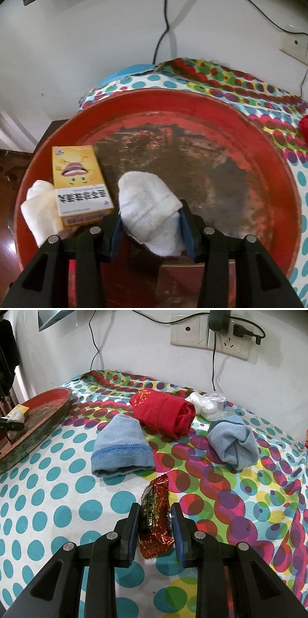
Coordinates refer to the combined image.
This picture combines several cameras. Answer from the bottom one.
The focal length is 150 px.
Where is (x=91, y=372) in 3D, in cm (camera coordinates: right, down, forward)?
(-19.6, -28.9, 36.3)

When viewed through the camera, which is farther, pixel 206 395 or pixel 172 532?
pixel 206 395

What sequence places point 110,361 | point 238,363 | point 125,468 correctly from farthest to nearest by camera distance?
point 110,361 → point 238,363 → point 125,468

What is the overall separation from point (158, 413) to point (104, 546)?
0.514ft

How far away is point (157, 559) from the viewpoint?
98mm

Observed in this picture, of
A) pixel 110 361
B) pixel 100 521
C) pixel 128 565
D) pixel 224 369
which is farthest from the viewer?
pixel 110 361

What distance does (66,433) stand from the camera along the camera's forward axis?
217mm

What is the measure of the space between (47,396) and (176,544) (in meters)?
0.511

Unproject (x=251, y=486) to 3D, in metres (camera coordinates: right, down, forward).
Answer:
(0.113, 0.026, 0.140)

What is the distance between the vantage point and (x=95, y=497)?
5.43 inches

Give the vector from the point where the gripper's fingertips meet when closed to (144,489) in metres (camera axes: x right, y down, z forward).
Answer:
(-0.013, -0.018, 0.017)

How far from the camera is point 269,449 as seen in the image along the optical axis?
18.2 centimetres

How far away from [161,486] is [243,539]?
3.69 inches

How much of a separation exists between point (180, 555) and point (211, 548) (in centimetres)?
1.9

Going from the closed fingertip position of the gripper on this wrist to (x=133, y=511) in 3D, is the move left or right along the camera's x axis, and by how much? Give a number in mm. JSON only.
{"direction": "left", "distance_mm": 17}

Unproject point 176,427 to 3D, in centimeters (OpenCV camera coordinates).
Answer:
(2.6, -4.4, 16.8)

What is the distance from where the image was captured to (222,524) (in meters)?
0.115

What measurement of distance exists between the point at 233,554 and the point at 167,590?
6.1 cm

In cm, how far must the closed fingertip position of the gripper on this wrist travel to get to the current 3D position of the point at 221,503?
6.5

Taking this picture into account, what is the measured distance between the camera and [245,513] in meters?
0.120

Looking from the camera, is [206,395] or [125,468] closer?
[125,468]

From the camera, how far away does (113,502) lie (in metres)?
0.134

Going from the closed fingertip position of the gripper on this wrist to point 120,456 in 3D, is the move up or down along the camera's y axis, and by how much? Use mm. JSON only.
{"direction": "up", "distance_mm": 49}

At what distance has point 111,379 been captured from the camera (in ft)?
1.198

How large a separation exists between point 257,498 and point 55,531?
0.218 m

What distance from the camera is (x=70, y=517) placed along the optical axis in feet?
0.399
